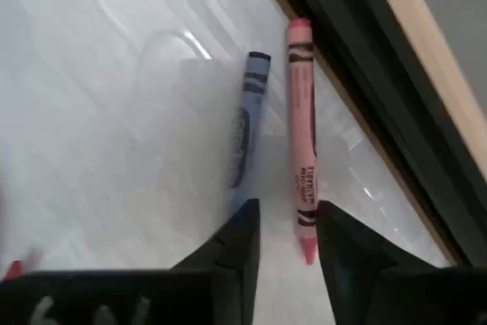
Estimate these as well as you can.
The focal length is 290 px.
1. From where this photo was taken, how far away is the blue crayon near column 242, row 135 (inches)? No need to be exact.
About 4 inches
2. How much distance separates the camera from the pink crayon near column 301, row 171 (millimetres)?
About 102 millimetres
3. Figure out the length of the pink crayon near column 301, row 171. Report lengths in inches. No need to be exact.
About 3 inches
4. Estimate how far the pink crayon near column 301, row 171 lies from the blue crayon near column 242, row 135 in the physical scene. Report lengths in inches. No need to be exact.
About 1 inch
